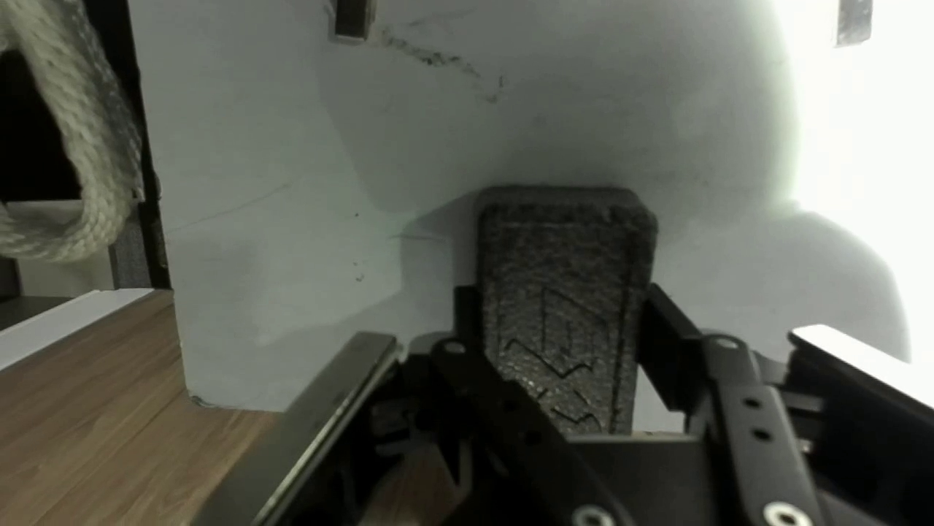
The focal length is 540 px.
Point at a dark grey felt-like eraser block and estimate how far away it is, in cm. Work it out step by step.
Pixel: (565, 238)
Edge pixels: (483, 310), (640, 310)
Size in the image = 640 − 483 = 157 px
True size ≈ 4.5 cm
Depth = focal length × true size ÷ size in the image = 540 × 4.5 ÷ 157 = 15.5 cm
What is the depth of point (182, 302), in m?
0.194
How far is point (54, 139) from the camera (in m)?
0.225
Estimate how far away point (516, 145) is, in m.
0.170
